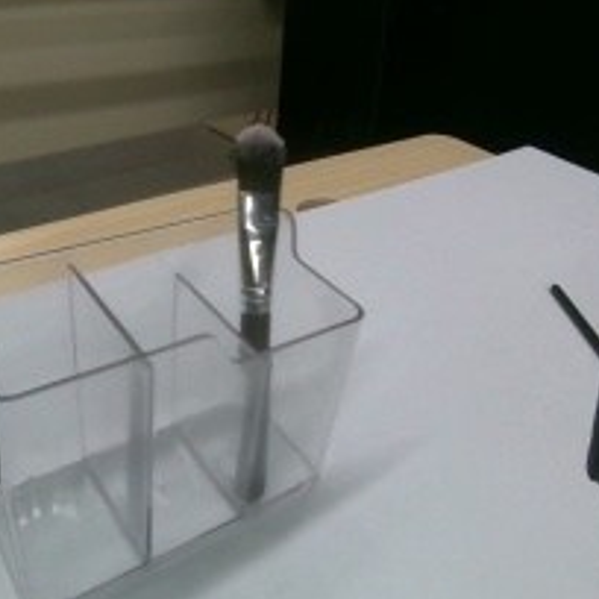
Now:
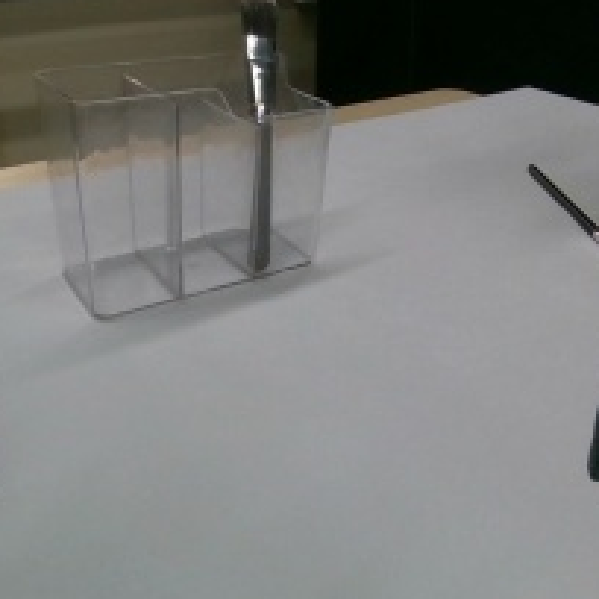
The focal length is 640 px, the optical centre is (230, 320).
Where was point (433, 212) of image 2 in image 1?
[453, 368]
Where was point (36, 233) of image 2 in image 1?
out of view
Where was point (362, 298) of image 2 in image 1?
[386, 547]
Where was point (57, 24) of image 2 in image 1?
out of view
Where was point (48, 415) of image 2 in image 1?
out of view
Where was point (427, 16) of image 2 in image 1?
[399, 16]
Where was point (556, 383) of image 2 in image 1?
out of view
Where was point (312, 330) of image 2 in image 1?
out of view
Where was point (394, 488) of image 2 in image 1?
out of view
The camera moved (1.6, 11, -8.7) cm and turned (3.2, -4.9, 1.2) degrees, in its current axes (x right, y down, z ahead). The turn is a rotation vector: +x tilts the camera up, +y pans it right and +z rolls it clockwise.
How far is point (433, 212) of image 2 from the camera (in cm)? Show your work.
Match in image 1: (453, 368)
Lens distortion: small
Corrected for the turn = (453, 368) rotated by (-3.2, 4.9, -1.2) degrees = (519, 401)
Parallax in y = 401 − 212 = 189 px
Pixels from centre = 401 − 320 = 81 px
Depth = (focal length × move down − pixels from centre × move ahead) ÷ parallax = (640 × 11 − 81 × (-8.7)) ÷ 189 = (7040 − (-704.7)) ÷ 189 = 7744.7 ÷ 189 = 41.0 cm
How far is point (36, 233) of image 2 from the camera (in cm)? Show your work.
Match in image 1: out of view, so can't triangulate
Depth ≈ 37.2 cm
